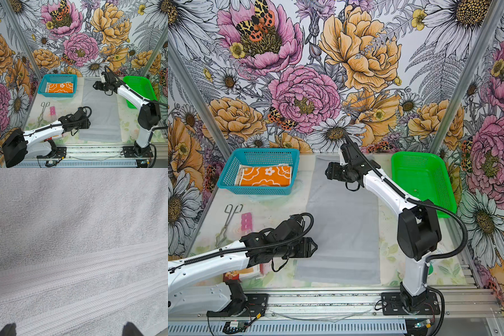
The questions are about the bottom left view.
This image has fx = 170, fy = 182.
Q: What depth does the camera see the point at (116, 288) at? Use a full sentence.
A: Measured from the camera, the point at (116, 288) is 8.5 in away.
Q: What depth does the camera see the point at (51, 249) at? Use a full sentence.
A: Measured from the camera, the point at (51, 249) is 6.5 in away.
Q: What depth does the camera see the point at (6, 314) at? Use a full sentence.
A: Measured from the camera, the point at (6, 314) is 5.9 in away.
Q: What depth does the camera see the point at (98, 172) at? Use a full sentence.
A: Measured from the camera, the point at (98, 172) is 7.1 in away.
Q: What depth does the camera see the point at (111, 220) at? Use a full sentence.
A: Measured from the camera, the point at (111, 220) is 7.8 in away.
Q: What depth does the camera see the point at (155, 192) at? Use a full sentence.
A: Measured from the camera, the point at (155, 192) is 9.2 in away.
